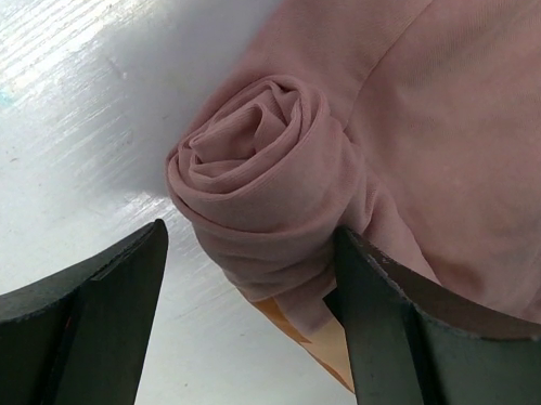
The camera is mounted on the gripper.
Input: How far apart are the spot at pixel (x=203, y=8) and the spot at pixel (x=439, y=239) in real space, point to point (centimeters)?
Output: They're about 13.8 centimeters apart.
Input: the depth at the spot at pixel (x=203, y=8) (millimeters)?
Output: The camera is 134 millimeters from the spot at pixel (x=203, y=8).
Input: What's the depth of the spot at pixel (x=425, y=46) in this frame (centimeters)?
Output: Roughly 15.0 centimeters from the viewpoint.
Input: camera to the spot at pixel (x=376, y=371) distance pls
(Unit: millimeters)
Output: It's about 96 millimeters away.
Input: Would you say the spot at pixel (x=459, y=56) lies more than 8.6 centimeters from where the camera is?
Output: Yes.
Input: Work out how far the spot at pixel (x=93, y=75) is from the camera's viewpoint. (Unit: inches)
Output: Roughly 5.5 inches.
